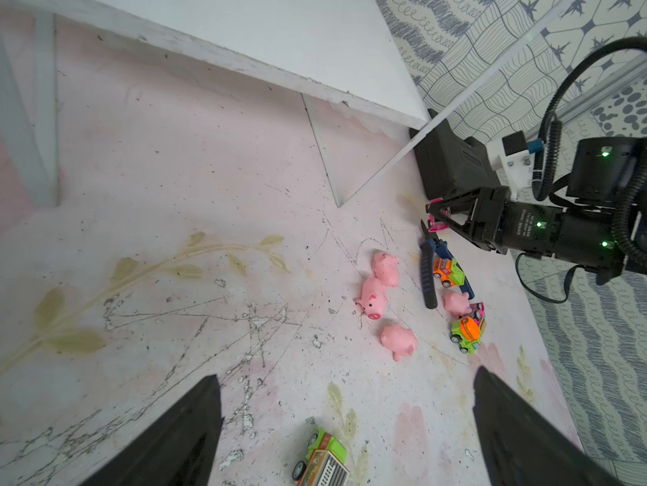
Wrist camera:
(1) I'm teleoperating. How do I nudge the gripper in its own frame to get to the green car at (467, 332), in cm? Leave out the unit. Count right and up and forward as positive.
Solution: (17.4, -21.1, 23.5)
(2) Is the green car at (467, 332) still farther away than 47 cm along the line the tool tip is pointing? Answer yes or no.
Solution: no
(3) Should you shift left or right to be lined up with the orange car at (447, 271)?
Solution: right
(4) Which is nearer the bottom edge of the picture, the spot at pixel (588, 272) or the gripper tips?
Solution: the gripper tips
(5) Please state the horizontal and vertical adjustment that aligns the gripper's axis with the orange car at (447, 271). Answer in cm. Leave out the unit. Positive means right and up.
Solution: (16.0, -15.9)
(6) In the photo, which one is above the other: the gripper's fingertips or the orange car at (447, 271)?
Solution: the orange car at (447, 271)
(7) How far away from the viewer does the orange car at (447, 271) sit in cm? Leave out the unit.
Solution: 44.2
